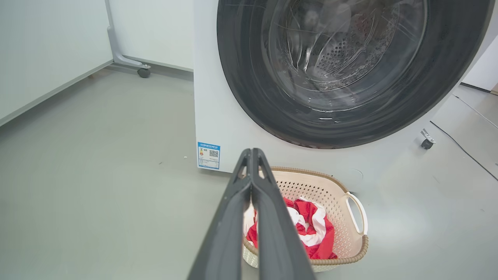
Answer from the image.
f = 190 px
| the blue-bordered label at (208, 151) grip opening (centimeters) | 7.3 |
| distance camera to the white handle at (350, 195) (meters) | 0.492 |
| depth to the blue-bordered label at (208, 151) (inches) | 24.1 |
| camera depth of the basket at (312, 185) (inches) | 21.9 |
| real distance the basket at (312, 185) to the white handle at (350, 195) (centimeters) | 10.4 |
